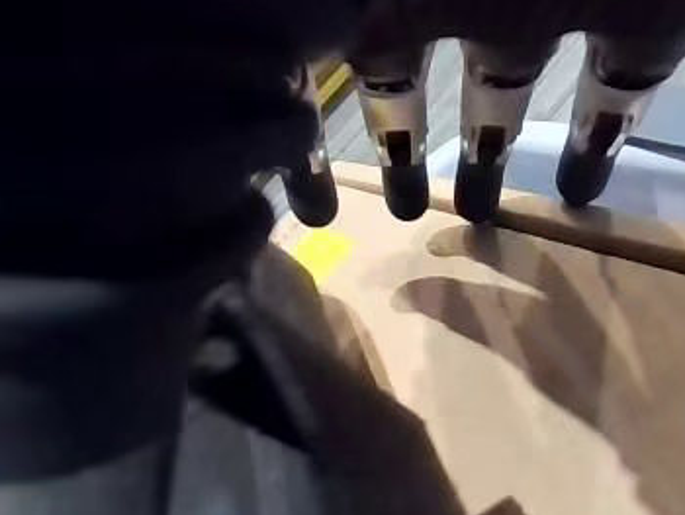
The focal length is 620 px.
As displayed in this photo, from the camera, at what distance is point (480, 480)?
11.9 cm

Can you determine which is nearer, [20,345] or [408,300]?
[20,345]

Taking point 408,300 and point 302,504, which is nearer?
point 302,504

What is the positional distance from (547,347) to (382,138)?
0.229 ft

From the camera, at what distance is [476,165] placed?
16.0cm

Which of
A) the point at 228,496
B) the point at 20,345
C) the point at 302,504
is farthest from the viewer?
the point at 228,496

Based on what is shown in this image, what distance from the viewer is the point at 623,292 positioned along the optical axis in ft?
0.428

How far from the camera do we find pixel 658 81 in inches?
4.38

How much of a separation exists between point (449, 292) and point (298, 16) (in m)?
0.102

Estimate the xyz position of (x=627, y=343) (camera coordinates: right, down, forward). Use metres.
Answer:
(0.059, 0.018, 0.123)

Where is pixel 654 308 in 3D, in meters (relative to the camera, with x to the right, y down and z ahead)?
(0.066, 0.011, 0.125)

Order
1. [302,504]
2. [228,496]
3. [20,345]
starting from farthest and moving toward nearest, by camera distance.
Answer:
[228,496] > [302,504] > [20,345]

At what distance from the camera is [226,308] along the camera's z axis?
11.2 centimetres

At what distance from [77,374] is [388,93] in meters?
0.098

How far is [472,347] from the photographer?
0.467 feet

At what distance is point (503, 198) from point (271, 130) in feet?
0.371

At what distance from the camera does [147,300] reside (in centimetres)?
6.9

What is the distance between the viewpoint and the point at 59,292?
0.212ft

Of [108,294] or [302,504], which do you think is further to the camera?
[302,504]

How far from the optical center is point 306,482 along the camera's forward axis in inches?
3.92

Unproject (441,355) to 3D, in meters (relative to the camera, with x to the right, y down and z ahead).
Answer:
(0.024, 0.024, 0.146)

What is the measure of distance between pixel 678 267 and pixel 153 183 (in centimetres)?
11.0

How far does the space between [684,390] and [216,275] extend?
9.1 centimetres
